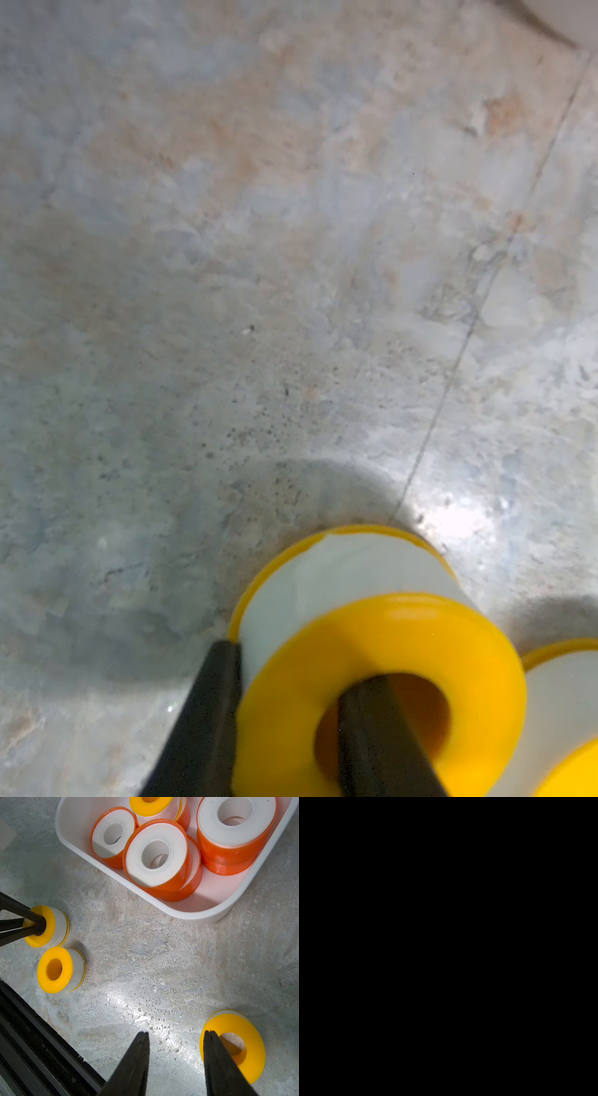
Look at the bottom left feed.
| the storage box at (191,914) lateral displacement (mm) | 15 to the right |
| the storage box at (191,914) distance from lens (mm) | 138 |
